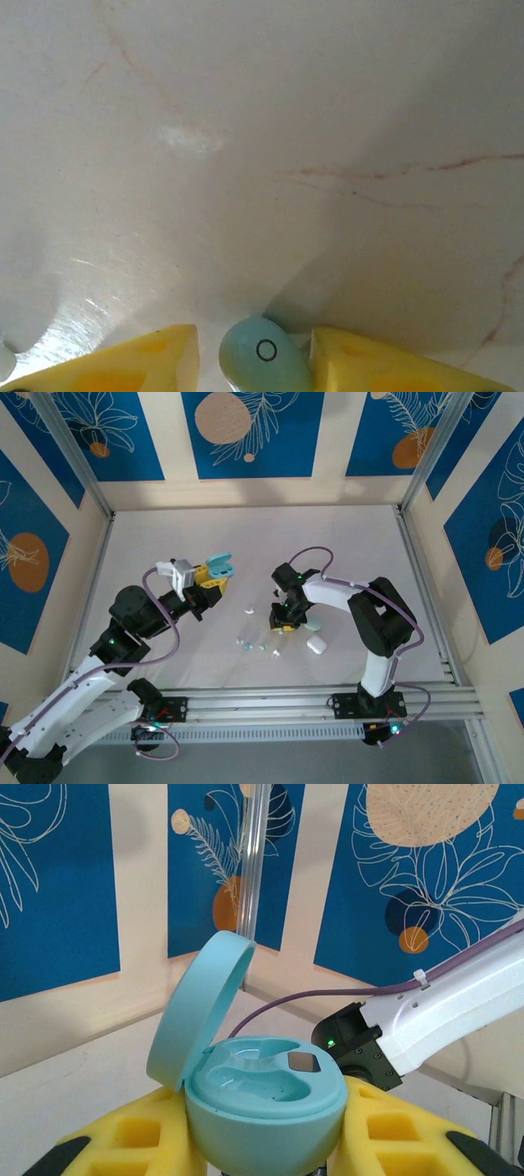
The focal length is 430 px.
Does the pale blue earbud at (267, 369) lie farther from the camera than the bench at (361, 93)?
yep
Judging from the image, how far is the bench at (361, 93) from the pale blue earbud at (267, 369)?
2.2 inches
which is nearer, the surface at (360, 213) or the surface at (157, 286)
the surface at (360, 213)
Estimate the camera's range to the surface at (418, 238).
2.8 inches
